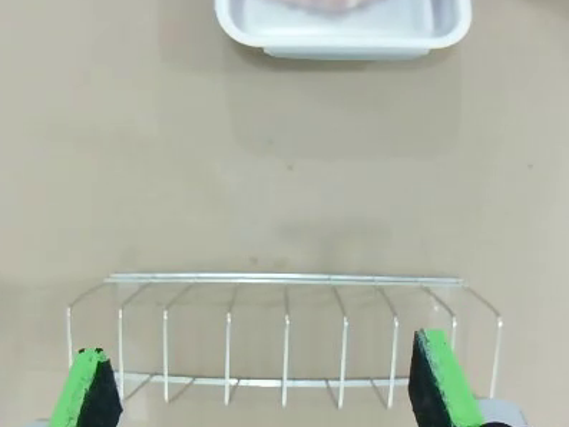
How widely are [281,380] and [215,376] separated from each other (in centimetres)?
5.6

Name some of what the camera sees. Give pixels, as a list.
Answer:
- wire rack (283,337)

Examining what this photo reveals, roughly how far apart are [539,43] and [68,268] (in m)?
0.476

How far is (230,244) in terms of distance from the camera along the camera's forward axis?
0.429m

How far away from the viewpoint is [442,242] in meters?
0.426

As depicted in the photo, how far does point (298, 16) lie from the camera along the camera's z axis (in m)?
0.432

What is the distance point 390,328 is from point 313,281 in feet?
0.254

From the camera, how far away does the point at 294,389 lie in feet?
1.399

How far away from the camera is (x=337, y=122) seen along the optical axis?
16.98 inches

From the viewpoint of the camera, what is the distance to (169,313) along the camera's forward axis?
0.429 metres

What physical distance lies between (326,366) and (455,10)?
0.308 meters

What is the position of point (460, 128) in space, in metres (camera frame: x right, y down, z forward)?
(0.152, -0.074, 0.429)

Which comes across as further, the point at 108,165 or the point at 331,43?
the point at 108,165

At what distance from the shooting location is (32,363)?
1.418 feet

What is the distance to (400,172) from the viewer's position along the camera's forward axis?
0.428m

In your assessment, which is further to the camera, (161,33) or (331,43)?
(161,33)

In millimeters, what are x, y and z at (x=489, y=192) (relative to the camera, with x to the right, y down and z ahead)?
(176, -19, 426)
